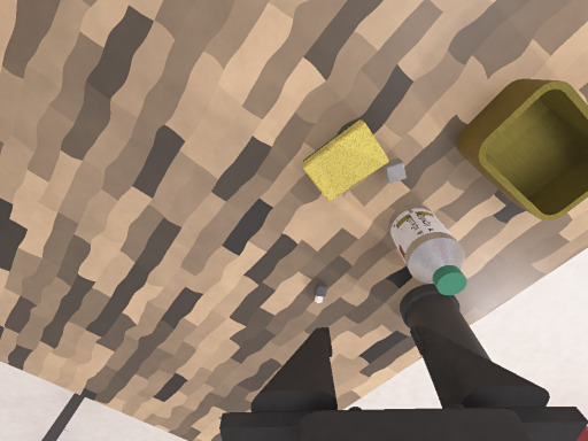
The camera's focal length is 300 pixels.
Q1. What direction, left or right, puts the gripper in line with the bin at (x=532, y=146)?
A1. Right.

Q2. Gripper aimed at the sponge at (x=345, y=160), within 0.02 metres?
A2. No.

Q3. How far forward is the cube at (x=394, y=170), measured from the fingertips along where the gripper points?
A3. 25.3 centimetres.

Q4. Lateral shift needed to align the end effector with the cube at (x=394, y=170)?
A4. Right by 8.9 centimetres.

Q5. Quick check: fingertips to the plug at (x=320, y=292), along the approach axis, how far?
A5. 26.7 centimetres.

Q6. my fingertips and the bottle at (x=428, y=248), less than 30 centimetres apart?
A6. Yes.

